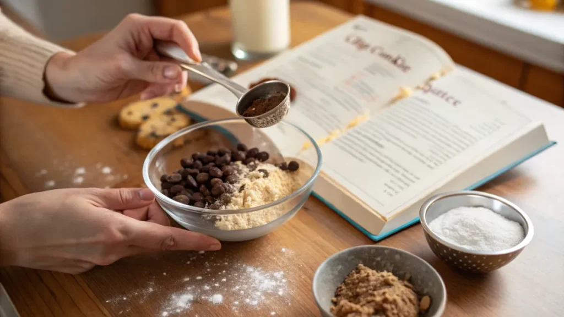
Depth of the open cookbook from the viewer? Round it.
Around 77 cm
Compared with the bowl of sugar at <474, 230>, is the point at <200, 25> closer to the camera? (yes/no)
No
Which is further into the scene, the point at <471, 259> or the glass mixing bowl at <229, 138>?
The glass mixing bowl at <229, 138>
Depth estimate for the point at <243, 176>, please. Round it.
Around 67 cm
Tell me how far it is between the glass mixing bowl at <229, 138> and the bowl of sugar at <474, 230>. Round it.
Around 26 cm
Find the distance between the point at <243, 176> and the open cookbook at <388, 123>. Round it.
Around 18 cm
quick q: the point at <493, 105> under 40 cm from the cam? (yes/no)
No
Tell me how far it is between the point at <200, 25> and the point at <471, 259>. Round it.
Around 62 cm
